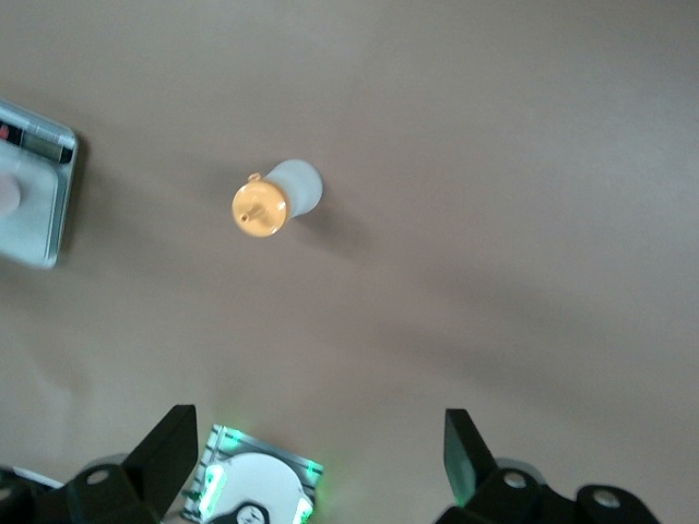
Of pixel <76, 176> and pixel <36, 365>, is the latter farther from the camera?
Yes
Pixel <636, 453> or pixel <468, 45>: which one is nearer the camera?
Pixel <468, 45>
Estimate the camera's range to pixel <366, 217>. I need it in millimeters.
556 mm
Need the closer of pixel <384, 144> and pixel <284, 405> to the camera.
Pixel <384, 144>
If I drew a straight line from pixel <636, 453> to pixel <36, 365>, how long would it be in millimeters?
953 mm
Could you tell me how far apart pixel <366, 217> and pixel <384, 144> really are in millimeters?
96 mm
